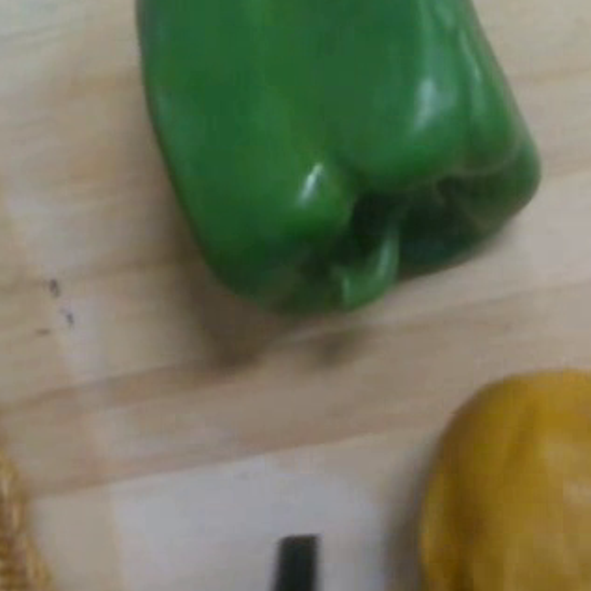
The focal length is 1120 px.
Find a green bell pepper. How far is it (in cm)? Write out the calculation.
Location: (327, 107)
Edge pixels: (165, 160), (480, 24)
Size in the image = √((480 - 165)² + (160 - 24)²) = 343 px
Actual size ≈ 6.2 cm
Distance from the camera = focal length × actual size / size in the image = 1120 × 6.2 / 343 = 20.2 cm
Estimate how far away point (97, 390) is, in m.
0.27
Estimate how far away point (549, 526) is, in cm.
18.9
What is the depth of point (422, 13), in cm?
19.6
